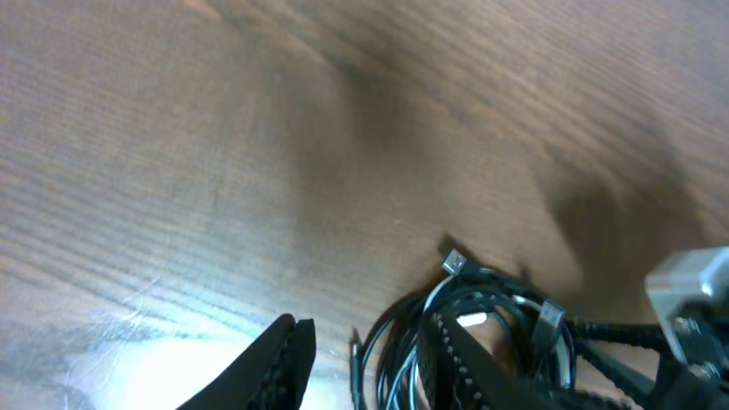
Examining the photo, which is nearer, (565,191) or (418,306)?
(418,306)

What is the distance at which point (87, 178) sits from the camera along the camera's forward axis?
0.674 ft

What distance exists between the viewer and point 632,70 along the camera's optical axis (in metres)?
0.30

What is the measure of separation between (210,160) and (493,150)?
0.629 ft

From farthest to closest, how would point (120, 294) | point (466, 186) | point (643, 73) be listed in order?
1. point (643, 73)
2. point (466, 186)
3. point (120, 294)

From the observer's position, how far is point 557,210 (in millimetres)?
276

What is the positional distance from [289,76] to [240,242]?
10.9 centimetres

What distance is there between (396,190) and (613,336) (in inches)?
6.36

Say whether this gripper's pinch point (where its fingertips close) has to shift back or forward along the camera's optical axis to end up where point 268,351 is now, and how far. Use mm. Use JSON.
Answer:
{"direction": "back", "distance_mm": 25}

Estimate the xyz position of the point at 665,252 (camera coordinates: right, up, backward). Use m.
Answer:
(0.242, -0.038, -0.297)

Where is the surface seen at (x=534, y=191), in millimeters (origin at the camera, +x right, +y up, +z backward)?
(124, 10, -273)

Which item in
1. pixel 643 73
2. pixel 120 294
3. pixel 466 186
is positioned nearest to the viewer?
pixel 120 294

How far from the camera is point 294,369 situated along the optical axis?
0.218 feet

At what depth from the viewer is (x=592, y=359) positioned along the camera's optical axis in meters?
0.24

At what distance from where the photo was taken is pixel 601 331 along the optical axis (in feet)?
0.77

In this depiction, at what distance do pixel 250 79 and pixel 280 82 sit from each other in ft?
0.06

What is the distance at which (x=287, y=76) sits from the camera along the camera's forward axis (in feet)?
0.78

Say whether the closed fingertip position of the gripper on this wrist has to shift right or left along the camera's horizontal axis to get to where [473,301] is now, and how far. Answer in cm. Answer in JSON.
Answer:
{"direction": "right", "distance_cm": 7.0}

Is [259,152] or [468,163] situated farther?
[468,163]

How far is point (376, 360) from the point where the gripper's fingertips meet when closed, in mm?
154

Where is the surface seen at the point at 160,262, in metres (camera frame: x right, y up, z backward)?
(-0.119, -0.033, -0.211)

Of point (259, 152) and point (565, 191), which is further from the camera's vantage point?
point (565, 191)

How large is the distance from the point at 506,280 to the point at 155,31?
0.28 meters

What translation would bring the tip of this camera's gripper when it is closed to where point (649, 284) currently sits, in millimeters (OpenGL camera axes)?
(123, 0, -62)

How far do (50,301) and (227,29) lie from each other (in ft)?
0.61

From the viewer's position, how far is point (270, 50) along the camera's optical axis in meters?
0.24

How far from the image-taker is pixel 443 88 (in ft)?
0.86
